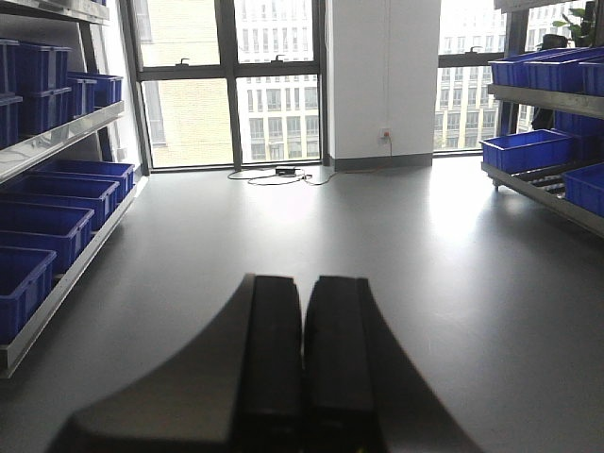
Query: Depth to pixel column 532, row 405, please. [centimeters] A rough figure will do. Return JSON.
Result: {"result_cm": 131}
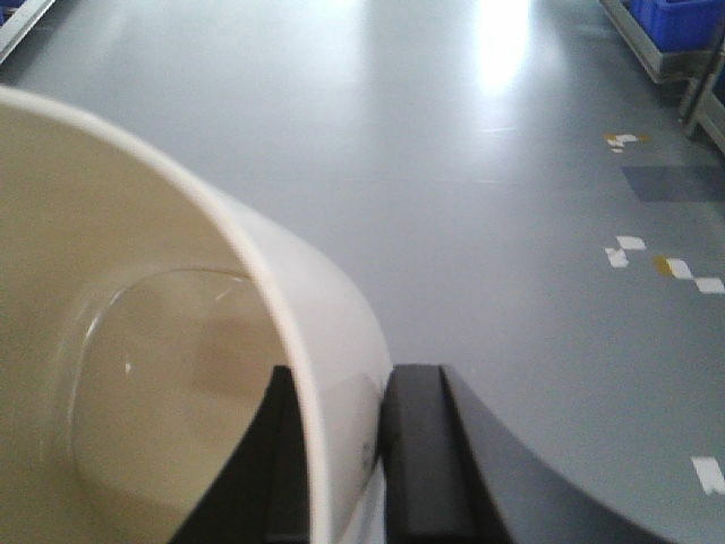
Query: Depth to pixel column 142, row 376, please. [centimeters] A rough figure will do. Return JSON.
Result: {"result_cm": 17}
